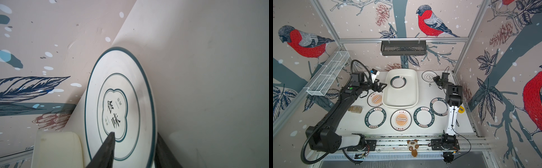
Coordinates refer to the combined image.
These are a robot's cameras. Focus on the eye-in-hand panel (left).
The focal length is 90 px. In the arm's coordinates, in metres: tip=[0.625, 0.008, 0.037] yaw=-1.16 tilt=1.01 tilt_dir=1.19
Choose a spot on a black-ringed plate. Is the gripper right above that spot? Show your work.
Black-ringed plate: pixel (120, 101)
Going straight down, the gripper lands at: (143, 133)
Gap right in the image ≈ -0.043 m
Gap up in the image ≈ 0.032 m
Image right, in the arm's axes = (cos(yaw), sin(yaw)) = (cos(-1.16), sin(-1.16)) = (0.399, -0.917)
Image up, in the arm's axes = (-sin(yaw), cos(yaw)) = (0.917, 0.399)
Move = gap right · image right + gap up · image up = -0.043 · (0.399, -0.917) + 0.032 · (0.917, 0.399) = (0.012, 0.052) m
Target = tip + move = (0.625, 0.008) + (0.012, 0.052) = (0.637, 0.060) m
Length of the move = √(0.012² + 0.052²) = 0.053 m
Lined up (within 0.02 m)? 0.053 ≥ 0.02, so no
